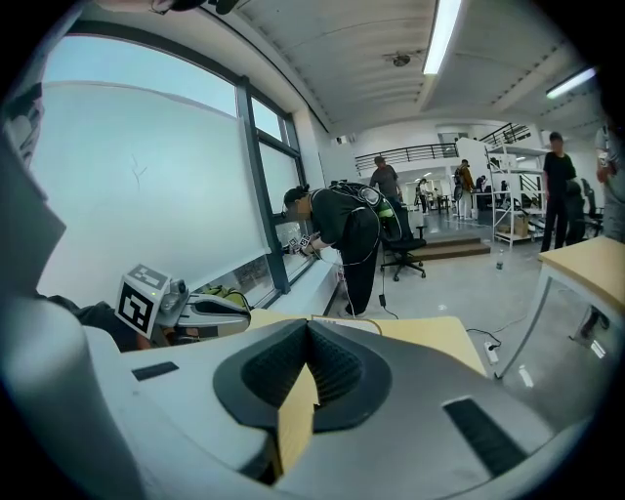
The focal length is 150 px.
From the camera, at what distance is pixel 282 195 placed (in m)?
1.505

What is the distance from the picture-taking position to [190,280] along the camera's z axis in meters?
0.676

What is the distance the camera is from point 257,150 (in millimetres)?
1068

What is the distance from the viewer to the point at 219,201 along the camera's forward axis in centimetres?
86.4

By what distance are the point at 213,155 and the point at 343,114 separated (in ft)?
8.869

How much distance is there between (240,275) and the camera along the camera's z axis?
1045mm

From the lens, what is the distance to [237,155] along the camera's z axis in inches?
39.00

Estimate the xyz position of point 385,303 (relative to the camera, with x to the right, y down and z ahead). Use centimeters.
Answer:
(77.6, 54.1, 135.8)

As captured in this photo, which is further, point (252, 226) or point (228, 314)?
point (252, 226)

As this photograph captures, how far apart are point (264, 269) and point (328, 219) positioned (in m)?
0.703

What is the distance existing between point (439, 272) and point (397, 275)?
58.0 cm

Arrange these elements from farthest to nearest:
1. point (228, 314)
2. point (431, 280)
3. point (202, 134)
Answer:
point (431, 280)
point (202, 134)
point (228, 314)

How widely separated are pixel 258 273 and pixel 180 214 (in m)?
0.736

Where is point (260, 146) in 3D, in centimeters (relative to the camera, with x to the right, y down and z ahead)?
(-46.1, -97.5, 118.8)

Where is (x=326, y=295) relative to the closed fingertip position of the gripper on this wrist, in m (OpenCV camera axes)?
(0.184, 0.404, 1.337)

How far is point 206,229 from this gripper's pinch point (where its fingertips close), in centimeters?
92.9

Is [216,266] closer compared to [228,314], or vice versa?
[228,314]

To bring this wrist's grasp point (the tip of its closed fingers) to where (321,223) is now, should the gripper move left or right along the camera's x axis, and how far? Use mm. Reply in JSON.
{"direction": "right", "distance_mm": 95}

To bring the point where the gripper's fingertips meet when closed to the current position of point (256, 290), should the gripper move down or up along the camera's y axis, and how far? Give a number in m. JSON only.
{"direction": "down", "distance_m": 0.282}

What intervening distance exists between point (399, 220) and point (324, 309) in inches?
68.85

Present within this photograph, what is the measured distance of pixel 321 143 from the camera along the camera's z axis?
1.957 meters

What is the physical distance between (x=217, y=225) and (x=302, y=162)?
1.477m

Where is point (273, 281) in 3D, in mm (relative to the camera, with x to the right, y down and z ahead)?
(-318, 285, 1295)

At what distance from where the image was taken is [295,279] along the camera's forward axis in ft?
4.857

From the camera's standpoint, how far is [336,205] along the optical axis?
0.986m

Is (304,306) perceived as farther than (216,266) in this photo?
Yes

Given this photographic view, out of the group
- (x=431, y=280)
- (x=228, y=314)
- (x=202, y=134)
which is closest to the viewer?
(x=228, y=314)
